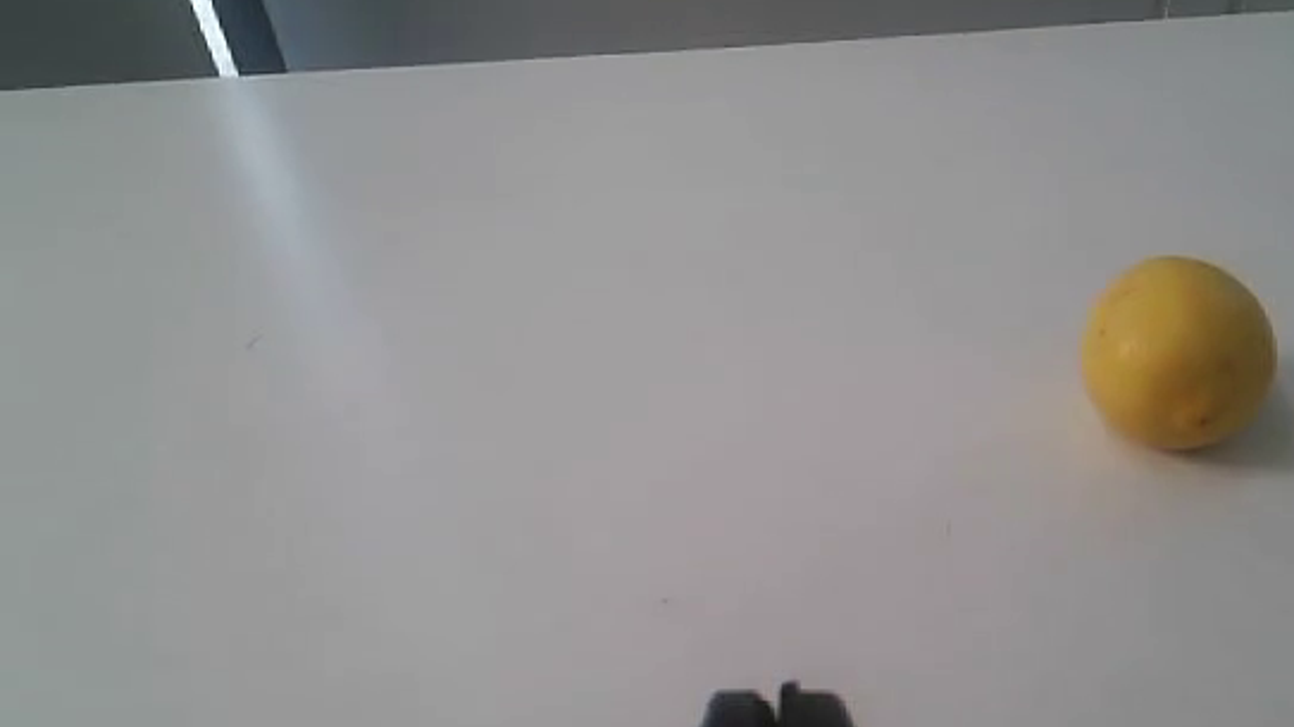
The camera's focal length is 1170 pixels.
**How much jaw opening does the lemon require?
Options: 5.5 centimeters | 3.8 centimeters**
5.5 centimeters

